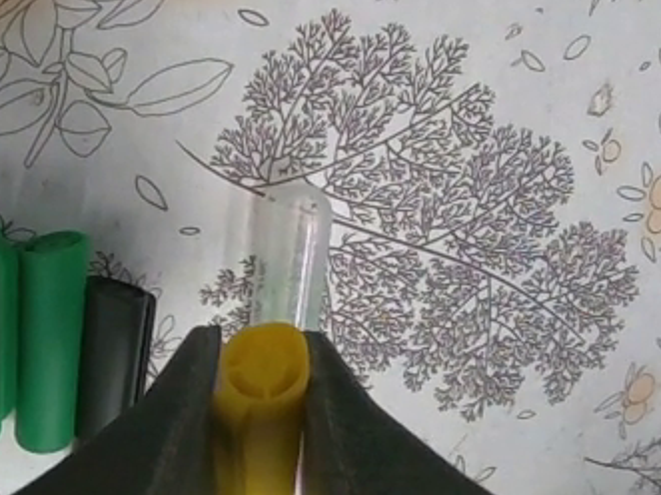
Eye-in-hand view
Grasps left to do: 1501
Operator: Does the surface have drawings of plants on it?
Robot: Yes, it does.
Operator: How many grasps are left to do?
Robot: 1501 grasps
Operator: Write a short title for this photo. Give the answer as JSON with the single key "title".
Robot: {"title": "Gripper Over a Botanical Print"}
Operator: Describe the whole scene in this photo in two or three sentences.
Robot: A dark gripper reaches in from the bottom of the view, with a yellow cylindrical object between its fingers and a clear, rounded item just beyond it. Green and black cylindrical objects lie at the left. The pale surface beneath is covered with line drawings of leaves, branches and small plant shapes.
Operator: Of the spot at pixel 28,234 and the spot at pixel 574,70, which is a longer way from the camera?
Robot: The spot at pixel 574,70
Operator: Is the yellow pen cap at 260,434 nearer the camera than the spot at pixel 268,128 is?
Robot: Yes
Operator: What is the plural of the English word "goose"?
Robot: Geese
